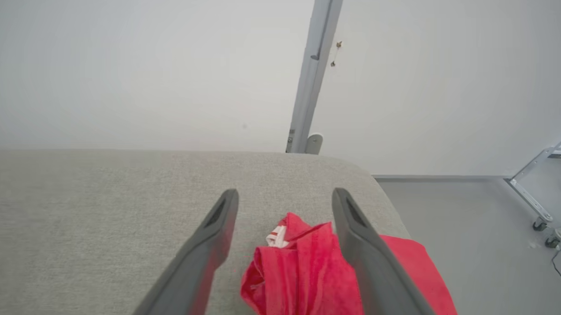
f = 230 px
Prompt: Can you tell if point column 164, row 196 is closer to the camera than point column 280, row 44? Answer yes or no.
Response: yes

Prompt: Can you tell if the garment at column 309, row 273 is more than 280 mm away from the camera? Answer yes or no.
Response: no

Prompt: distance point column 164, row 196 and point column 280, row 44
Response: 333 mm

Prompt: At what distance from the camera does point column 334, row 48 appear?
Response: 530 mm

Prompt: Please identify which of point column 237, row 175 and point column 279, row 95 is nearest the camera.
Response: point column 237, row 175

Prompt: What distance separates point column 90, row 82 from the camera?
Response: 395 mm

